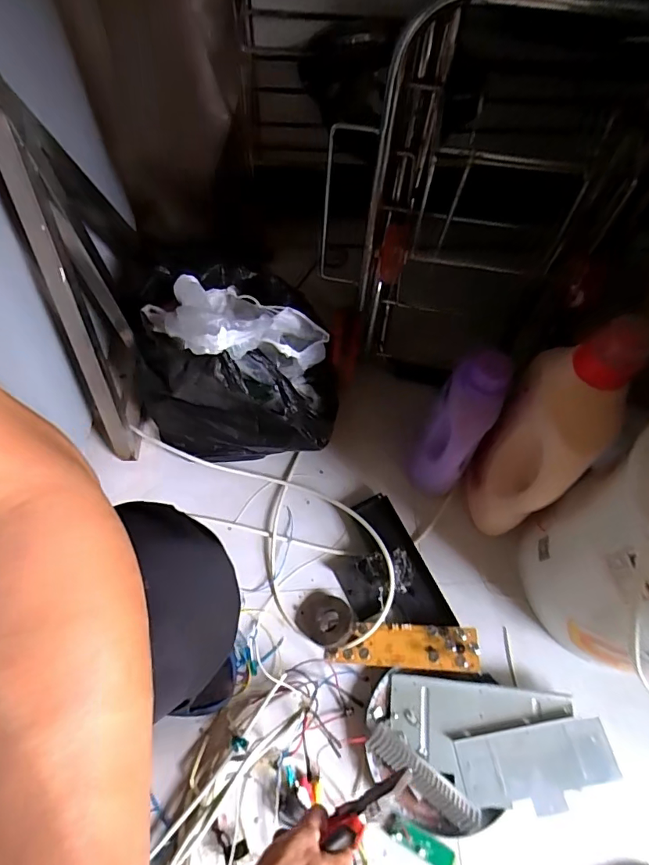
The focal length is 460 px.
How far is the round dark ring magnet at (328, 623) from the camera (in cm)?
66.4
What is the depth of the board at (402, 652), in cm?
64.4
